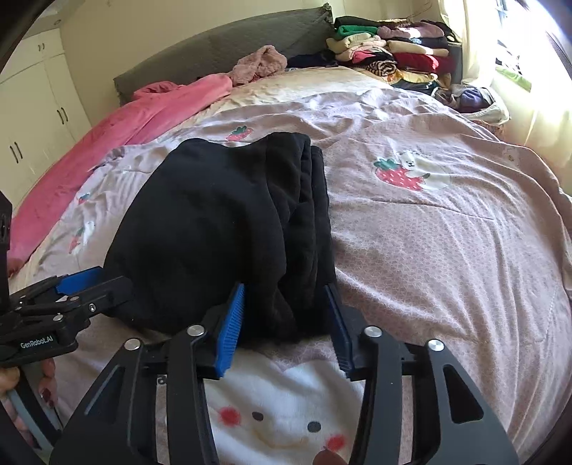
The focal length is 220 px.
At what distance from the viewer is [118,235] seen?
0.15 metres

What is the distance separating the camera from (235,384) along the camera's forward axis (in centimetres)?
10.9

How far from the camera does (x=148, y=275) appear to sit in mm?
128

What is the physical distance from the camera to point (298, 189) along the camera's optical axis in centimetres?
17.0

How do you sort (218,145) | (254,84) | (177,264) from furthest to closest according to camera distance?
(254,84) → (218,145) → (177,264)

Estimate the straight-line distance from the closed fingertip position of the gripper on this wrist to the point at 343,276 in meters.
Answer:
0.04

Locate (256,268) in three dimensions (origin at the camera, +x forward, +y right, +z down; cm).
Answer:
(11.0, -1.4, 1.7)

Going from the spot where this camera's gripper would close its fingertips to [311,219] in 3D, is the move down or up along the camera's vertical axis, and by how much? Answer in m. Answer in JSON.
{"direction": "up", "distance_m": 0.047}

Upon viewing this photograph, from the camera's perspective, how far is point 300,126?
32.7 cm

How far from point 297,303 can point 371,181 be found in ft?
0.53

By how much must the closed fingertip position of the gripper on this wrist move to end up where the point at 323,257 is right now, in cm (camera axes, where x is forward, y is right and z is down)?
(0.8, 2.4, -2.2)

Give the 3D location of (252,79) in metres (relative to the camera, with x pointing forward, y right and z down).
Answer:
(1.200, -0.215, -1.041)

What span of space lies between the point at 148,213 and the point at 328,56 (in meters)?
1.81

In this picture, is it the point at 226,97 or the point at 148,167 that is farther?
the point at 226,97

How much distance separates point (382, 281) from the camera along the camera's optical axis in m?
0.13

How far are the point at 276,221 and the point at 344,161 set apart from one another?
0.16m

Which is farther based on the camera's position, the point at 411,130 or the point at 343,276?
the point at 411,130

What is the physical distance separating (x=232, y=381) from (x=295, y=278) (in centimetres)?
7.6

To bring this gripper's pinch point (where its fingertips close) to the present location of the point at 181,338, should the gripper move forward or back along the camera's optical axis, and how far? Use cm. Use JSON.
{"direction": "back", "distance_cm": 6.1}

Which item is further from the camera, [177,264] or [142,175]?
[142,175]

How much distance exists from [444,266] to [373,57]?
5.066ft

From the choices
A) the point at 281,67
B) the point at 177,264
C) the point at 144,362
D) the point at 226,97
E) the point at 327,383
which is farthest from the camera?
the point at 281,67

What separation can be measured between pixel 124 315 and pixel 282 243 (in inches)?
4.96

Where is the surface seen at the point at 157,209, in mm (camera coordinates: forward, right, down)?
(159, -104, -21)

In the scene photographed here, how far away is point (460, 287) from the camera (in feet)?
0.37

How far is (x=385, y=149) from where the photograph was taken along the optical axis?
0.815 feet

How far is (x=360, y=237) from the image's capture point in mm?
164
